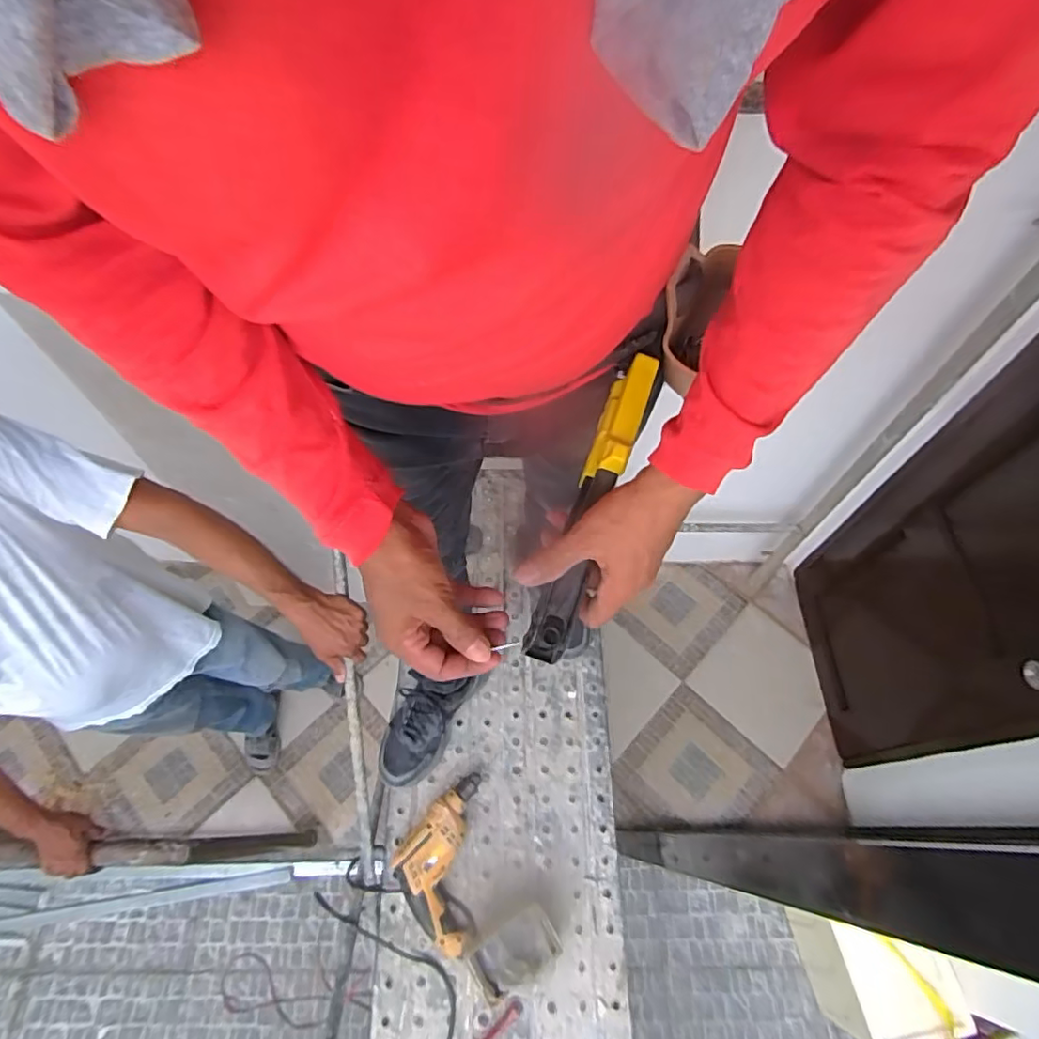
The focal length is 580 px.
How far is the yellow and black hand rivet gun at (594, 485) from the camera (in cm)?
44.8
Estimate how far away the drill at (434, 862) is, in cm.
98.8
